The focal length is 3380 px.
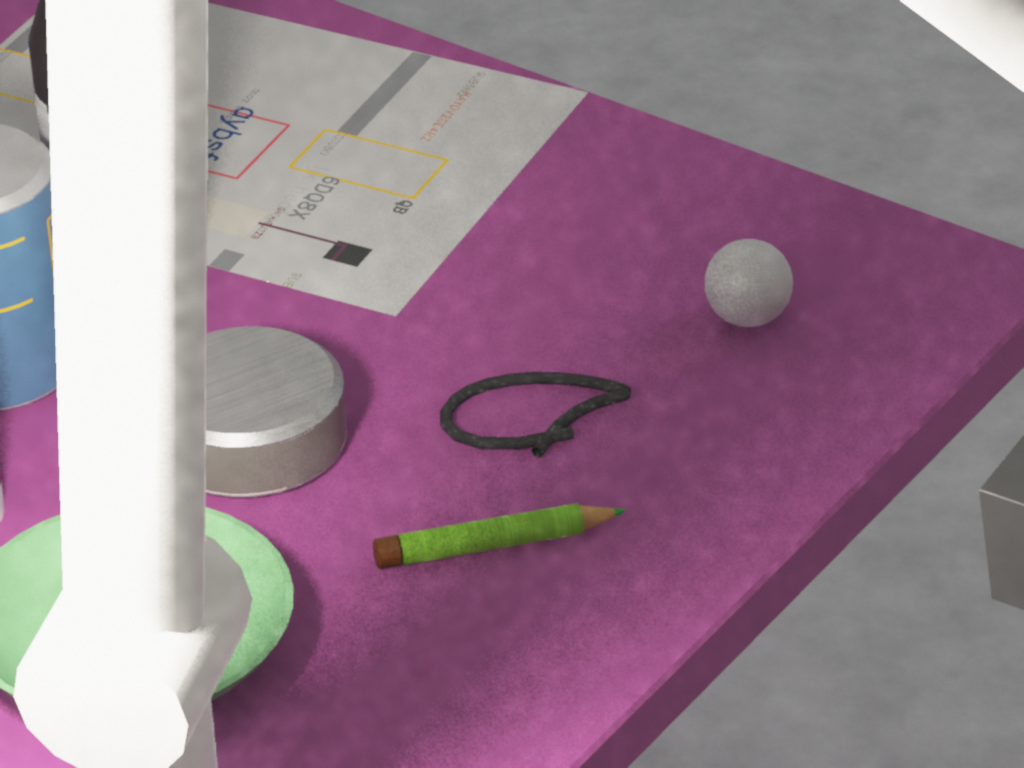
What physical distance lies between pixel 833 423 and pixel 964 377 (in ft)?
0.23

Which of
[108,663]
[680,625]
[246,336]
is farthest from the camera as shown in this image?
[246,336]

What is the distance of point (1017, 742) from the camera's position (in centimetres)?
242.6

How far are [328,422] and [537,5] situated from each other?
73.72 inches

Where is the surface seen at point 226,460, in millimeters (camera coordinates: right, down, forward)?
(-120, 32, 1424)

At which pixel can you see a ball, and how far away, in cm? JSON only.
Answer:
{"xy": [748, 282], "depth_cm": 150.6}

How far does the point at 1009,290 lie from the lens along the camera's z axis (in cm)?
155.1

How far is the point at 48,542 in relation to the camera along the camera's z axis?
1384 millimetres

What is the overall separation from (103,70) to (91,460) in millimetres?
150

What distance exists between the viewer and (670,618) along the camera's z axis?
137.3cm

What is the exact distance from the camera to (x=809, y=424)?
1474 millimetres

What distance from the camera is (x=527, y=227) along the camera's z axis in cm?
160.1

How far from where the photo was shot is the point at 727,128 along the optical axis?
121.46 inches

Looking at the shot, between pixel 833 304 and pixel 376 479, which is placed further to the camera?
pixel 833 304

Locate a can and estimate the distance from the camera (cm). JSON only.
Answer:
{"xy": [270, 411], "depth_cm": 143.2}

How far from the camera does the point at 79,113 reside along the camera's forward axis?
3.276 ft

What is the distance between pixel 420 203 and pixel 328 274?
7.1cm

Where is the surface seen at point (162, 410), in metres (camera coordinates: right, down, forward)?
(-0.110, 0.008, 1.067)

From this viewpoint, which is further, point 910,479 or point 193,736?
point 910,479
